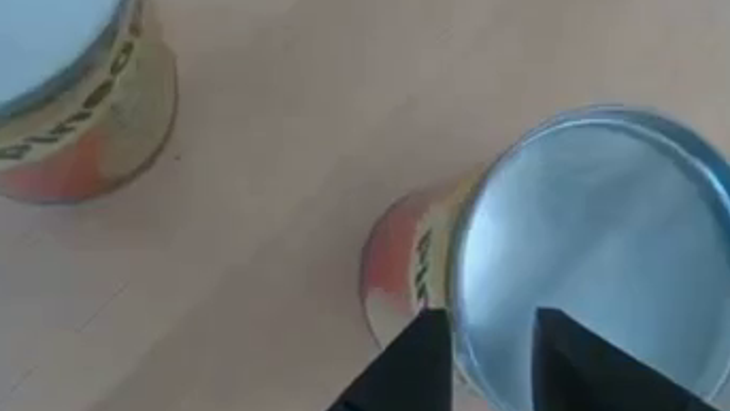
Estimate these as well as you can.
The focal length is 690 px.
Of the two, pixel x=258, y=26 and pixel x=382, y=269, the farther is pixel x=258, y=26.
The direct distance between pixel x=382, y=269 and pixel x=318, y=90 works out to 6.4 centimeters.
The distance from the camera to pixel x=105, y=392 is 19.8 centimeters.
The real-world distance between pixel x=222, y=231 and pixel x=118, y=320 is approximately 3.8 centimeters.
In this image, the depth of pixel x=235, y=326 is roughly 20.7 centimeters.
The picture puts pixel x=222, y=231 at a depth of 20.9 centimeters.
The picture puts pixel x=318, y=90 at a depth of 22.0 centimeters.
The distance from the camera to pixel x=118, y=320 is 20.0 centimeters.
